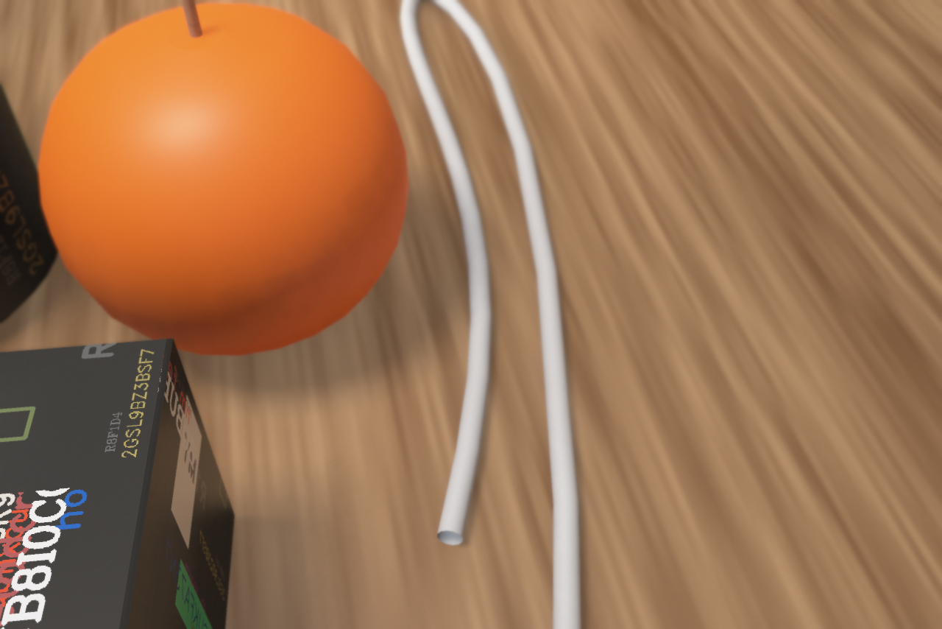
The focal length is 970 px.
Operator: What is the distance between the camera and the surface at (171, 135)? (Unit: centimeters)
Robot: Roughly 17.9 cm from the viewpoint.
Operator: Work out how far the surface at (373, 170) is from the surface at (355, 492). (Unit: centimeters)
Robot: approx 6.7 cm
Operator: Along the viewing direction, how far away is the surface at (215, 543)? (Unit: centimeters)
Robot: That's 17.9 cm.
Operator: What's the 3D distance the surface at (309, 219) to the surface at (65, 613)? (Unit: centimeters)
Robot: Roughly 8.7 cm in a straight line.
